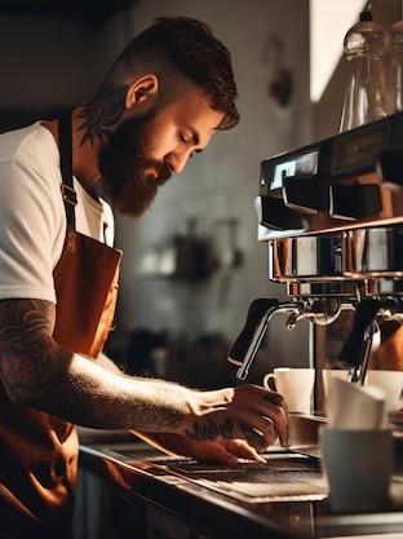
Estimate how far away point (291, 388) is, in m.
1.759
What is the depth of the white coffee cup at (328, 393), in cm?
180.5
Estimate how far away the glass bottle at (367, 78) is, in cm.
168.0
